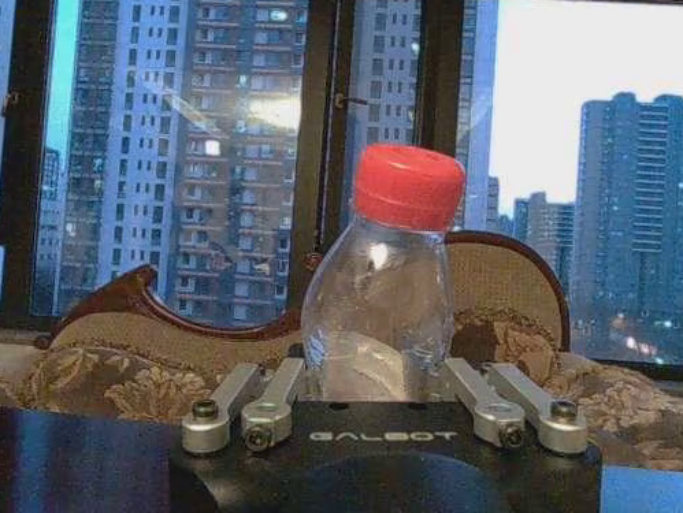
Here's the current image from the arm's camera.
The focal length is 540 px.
How far does the spot at column 653, row 231 lie from the point of view of this shot?

2.35 m.

What distance is there between the spot at column 576, row 138 and the spot at column 653, row 231?

0.53 m.

Tell me how far it is between the spot at column 101, row 237 and the spot at column 446, row 73.

1.74 m.

Estimate how far from the lens the spot at column 576, row 138 is.

2.34 m.

Does the camera see the spot at column 446, row 73 at a greater distance than the spot at column 609, row 428? Return a boolean.

True

Give me the range from the camera to the spot at column 535, row 62.

2.33 m.

Let me know whether the spot at column 346, row 159 is farther from the camera than 1 m. Return a boolean.

True

What's the 3D distance the spot at column 346, row 159 to the spot at column 609, row 428?

1.45 m.

